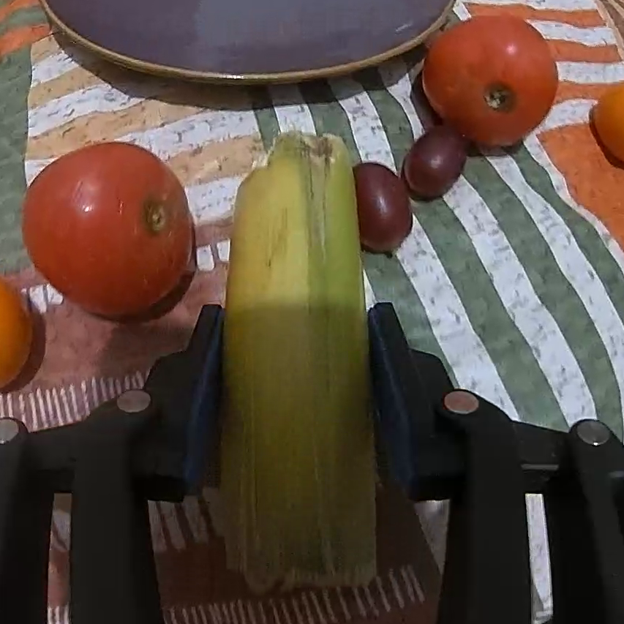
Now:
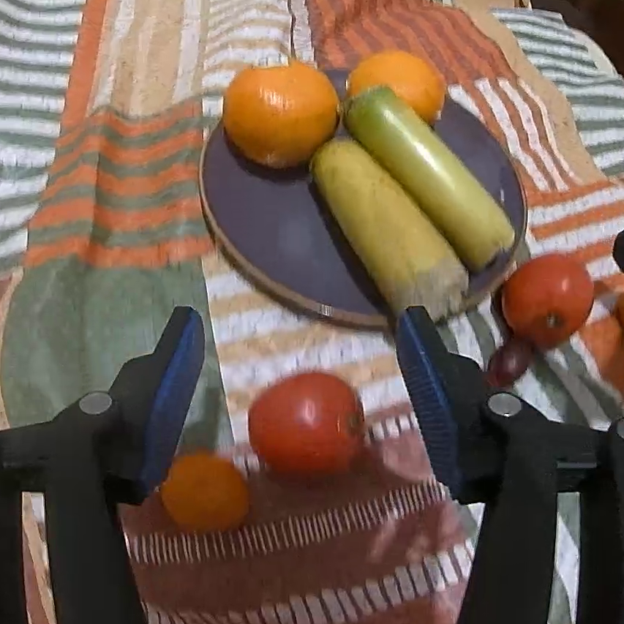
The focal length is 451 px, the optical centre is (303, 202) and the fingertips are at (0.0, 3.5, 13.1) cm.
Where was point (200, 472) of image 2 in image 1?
out of view
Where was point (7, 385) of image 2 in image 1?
out of view
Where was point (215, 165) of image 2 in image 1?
out of view
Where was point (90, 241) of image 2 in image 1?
out of view
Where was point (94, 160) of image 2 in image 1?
out of view
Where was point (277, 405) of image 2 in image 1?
[52, 188]
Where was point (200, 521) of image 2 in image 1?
out of view
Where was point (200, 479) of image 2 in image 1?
out of view
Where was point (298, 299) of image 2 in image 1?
[127, 62]
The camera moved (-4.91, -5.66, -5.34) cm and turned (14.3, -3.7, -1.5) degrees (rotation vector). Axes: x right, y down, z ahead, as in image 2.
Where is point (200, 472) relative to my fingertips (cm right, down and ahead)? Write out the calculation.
Match in image 1: out of view, so can't triangulate
Estimated depth ≈ 14.5 cm
Right of the camera ≈ -3.9 cm
Down from the camera ≈ 10.2 cm
From the fingertips = (right, down, depth) - fingertips = (-3.9, 10.2, 14.5) - (0.0, 3.5, 13.1) = (-3.9, 6.7, 1.4) cm
If I closed now, would that point be between the fingertips? no
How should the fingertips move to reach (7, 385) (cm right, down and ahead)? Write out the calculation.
Match in image 1: out of view, so can't triangulate
Estimated depth ≈ 15.7 cm
Right of the camera ≈ -13.2 cm
Down from the camera ≈ 8.2 cm
From the fingertips = (right, down, depth) - fingertips = (-13.2, 8.2, 15.7) - (0.0, 3.5, 13.1) = (-13.2, 4.7, 2.6) cm
If I closed now, would that point be between the fingertips? no
